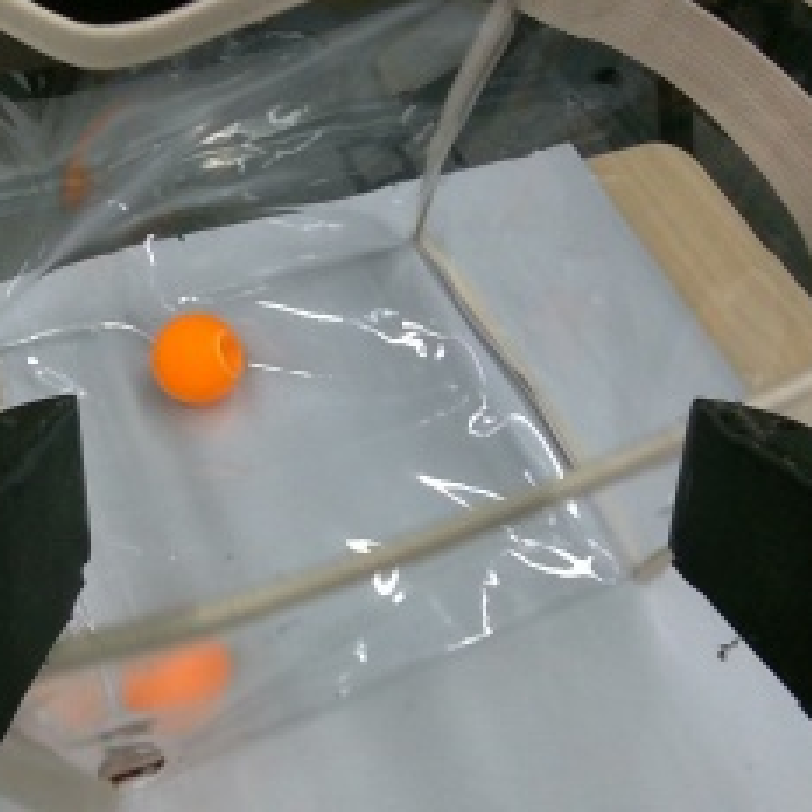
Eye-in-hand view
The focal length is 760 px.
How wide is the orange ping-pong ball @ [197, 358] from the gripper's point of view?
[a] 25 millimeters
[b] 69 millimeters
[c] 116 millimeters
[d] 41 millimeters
[d] 41 millimeters

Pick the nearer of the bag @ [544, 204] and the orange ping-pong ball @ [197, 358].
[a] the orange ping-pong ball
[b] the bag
[a] the orange ping-pong ball

